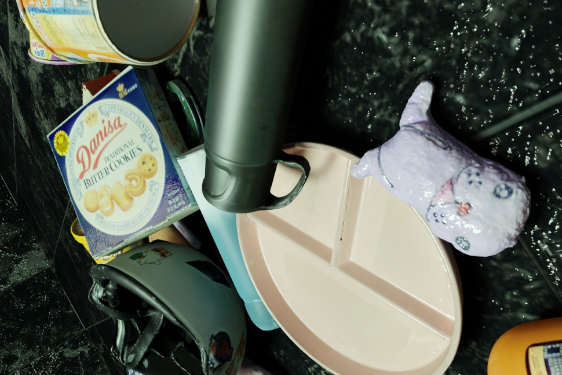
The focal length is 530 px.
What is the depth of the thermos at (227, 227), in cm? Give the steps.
Edge pixels: (190, 151), (271, 330)
Physical span across the line of sight ≈ 21.6 cm
Apparent span = √((271 - 190)² + (330 - 151)²) = 196 px
Distance from the camera = focal length · physical span / apparent span = 530 · 21.6 / 196 = 58.4 cm
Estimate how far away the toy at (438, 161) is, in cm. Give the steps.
Edge pixels: (385, 141), (514, 245)
Physical span across the line of sight ≈ 10.4 cm
Apparent span = √((514 - 385)² + (245 - 141)²) = 166 px
Distance from the camera = focal length · physical span / apparent span = 530 · 10.4 / 166 = 33.2 cm
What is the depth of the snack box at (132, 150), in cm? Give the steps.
Edge pixels: (99, 90), (155, 232)
Physical span across the line of sight ≈ 18.9 cm
Apparent span = √((155 - 99)² + (232 - 90)²) = 153 px
Distance from the camera = focal length · physical span / apparent span = 530 · 18.9 / 153 = 65.5 cm
